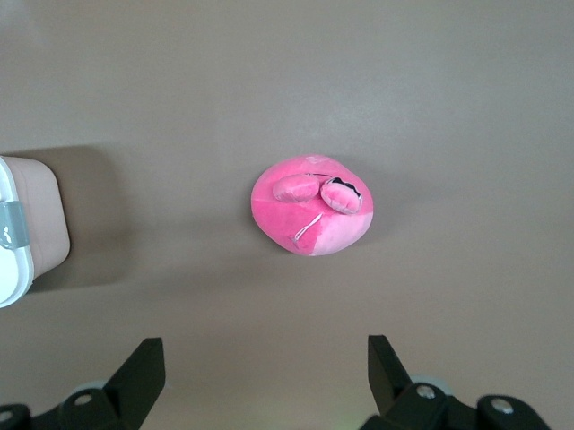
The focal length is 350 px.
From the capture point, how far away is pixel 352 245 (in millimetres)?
626

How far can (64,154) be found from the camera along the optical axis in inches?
23.98

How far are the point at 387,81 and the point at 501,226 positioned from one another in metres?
0.325

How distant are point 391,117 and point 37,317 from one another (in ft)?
2.482

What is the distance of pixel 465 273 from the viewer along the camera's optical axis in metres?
0.630

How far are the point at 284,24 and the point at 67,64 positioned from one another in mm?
373

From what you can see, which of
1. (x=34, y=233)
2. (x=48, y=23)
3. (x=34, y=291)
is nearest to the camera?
(x=34, y=233)

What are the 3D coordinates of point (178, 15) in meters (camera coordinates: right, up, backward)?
(-0.182, 0.331, -0.566)

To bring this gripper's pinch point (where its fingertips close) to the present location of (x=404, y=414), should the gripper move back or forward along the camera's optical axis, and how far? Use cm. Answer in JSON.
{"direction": "back", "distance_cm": 6.8}

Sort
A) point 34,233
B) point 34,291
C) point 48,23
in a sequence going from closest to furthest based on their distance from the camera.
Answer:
point 34,233 → point 48,23 → point 34,291

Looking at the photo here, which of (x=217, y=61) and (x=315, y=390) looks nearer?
(x=217, y=61)

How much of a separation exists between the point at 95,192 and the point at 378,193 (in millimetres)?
504

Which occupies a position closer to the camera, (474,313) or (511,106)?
(511,106)

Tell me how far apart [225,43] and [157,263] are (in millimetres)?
405

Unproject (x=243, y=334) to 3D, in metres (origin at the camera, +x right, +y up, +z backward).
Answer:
(-0.087, -0.225, -0.659)

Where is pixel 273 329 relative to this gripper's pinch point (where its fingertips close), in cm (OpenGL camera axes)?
(-1.8, -15.4, -49.2)

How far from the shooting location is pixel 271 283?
64.1cm

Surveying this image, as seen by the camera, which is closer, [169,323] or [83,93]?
[83,93]

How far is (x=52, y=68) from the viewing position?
58.4cm

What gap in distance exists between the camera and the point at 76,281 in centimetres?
64.9

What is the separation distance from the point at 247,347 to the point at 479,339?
0.439 meters

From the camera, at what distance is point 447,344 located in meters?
0.654

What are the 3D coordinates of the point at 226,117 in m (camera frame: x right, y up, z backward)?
(-0.107, 0.169, -0.593)

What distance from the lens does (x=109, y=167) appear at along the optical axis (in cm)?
61.2

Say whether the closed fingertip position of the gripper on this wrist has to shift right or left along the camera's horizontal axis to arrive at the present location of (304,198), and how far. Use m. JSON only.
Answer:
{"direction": "right", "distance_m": 0.030}

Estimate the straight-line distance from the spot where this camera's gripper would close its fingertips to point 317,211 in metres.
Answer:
0.315

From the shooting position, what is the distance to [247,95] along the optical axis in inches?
23.06
